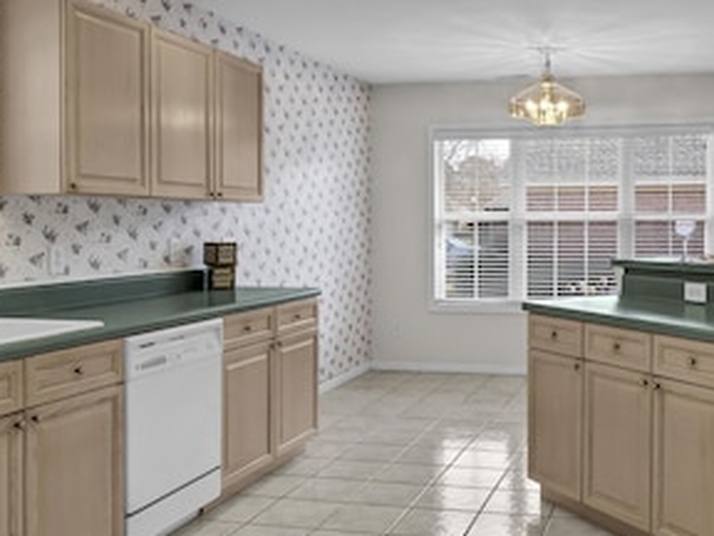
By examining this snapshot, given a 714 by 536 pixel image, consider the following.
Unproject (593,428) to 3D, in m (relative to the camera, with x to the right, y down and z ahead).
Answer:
(1.02, 0.68, 3.26)

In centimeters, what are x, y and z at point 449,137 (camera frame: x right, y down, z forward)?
(83, -114, 671)

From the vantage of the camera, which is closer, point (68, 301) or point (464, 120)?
point (68, 301)

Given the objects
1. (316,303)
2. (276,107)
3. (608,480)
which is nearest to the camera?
(608,480)

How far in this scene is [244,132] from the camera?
4.54 metres

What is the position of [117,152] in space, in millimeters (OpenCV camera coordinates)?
(-998, -508, 3608)

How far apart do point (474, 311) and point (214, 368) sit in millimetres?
3435

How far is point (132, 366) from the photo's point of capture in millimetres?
3201

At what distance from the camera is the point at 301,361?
4.40 metres

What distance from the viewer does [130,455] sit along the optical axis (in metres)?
3.20

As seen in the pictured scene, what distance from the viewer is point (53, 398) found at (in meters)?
2.86

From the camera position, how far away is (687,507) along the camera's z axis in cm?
275

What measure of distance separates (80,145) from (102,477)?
1311 millimetres

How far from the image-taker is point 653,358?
2.91 meters

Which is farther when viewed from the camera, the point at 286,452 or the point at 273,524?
the point at 286,452

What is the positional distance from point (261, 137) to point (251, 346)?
1.38m

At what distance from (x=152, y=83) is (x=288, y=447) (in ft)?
6.40

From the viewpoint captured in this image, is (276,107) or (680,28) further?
(276,107)

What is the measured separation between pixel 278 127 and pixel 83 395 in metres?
2.96

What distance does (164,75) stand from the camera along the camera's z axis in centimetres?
388

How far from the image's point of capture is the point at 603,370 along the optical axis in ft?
10.5

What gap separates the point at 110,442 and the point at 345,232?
3668 millimetres

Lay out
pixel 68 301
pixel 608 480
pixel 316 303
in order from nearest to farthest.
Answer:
pixel 608 480
pixel 68 301
pixel 316 303
